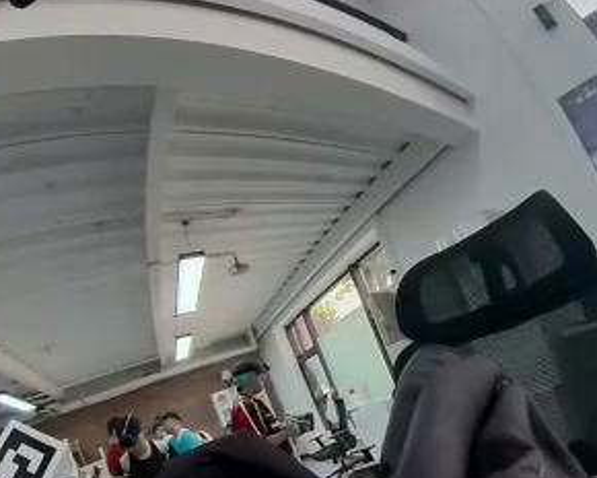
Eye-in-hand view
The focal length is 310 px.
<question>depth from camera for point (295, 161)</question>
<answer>2.52 m.</answer>
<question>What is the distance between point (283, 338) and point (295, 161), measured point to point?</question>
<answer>3.03 m.</answer>
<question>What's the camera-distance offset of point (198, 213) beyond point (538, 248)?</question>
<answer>2.35 m.</answer>
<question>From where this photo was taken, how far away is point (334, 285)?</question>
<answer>4.24 m.</answer>
